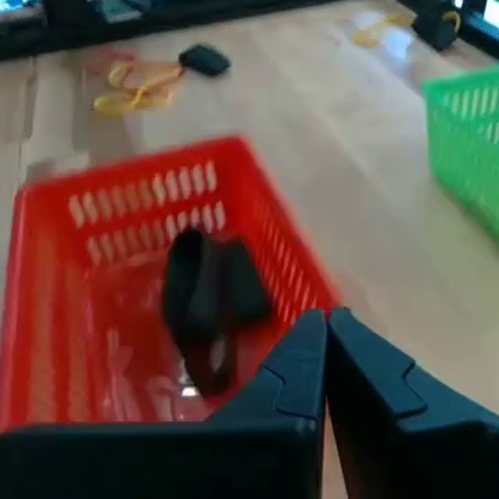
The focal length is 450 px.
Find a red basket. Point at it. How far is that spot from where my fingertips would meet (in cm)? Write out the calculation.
Where the fingertips would meet: pixel (329, 326), depth ≈ 10.9 cm
Red basket: pixel (90, 361), depth ≈ 20.5 cm
Ahead = object depth − fingertip depth = 20.5 − 10.9 = 9.6 cm
Right of the fingertips ≈ -9.9 cm
Down from the fingertips ≈ 3.2 cm
Straight-line distance = √(ahead² + right² + down²) = √(9.6² + (-9.9)² + 3.2²) = 14.2 cm
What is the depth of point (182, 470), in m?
0.035
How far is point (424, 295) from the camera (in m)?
0.227
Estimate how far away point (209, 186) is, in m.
0.244
